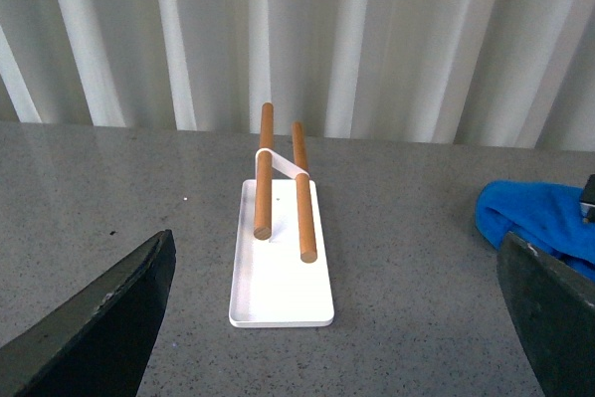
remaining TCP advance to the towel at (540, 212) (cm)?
Depth-wise, along the approach, the towel at (540, 212) lies in front of the fingers by 28.5 cm.
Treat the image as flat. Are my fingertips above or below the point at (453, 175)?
The fingertips appear below the point at (453, 175) in the image.
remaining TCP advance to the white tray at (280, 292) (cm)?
Depth-wise, along the approach, the white tray at (280, 292) lies in front of the fingers by 22.0 cm.
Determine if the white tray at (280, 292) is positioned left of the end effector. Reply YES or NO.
YES.
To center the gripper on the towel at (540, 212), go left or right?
Compared with the jaws, the towel at (540, 212) is off to the right.
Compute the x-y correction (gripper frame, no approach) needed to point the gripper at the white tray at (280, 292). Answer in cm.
Aligning the claw with the white tray at (280, 292) in the gripper frame takes 2.6 cm left and 25.9 cm down.
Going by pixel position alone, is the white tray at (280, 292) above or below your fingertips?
The white tray at (280, 292) appears below the fingertips in the image.
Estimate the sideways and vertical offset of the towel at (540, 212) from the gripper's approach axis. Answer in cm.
The alignment correction needed for the towel at (540, 212) in the end effector's frame is 27.1 cm right and 20.4 cm down.
